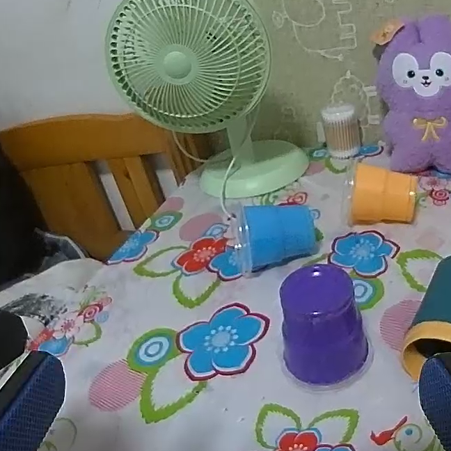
> With a horizontal ruler's zero at the left edge of the photo, which has the larger reading, the orange cup seen at (381, 195) or the green desk fan?
The orange cup.
> Which would need a smaller patch of clear table to be put down, the purple plush toy or the orange cup seen at (381, 195)?
The orange cup.
> First claim: the orange cup seen at (381, 195) is not nearer the camera than the purple cup seen at (323, 327). Second claim: the purple cup seen at (323, 327) is not nearer the camera than the orange cup seen at (381, 195). Which is accurate, the second claim or the first claim?
The first claim.
> If the image is cropped to the columns between its right edge and the purple cup seen at (323, 327)'s center, is the green desk fan's center inside the crop?
No.
> If the photo were a map with north at the top, would the purple cup seen at (323, 327) be south of the green desk fan?
Yes.
> If this photo were printed on thin paper, held up to a light and viewed from the back, on which side would the purple plush toy be: left or right?
Left.
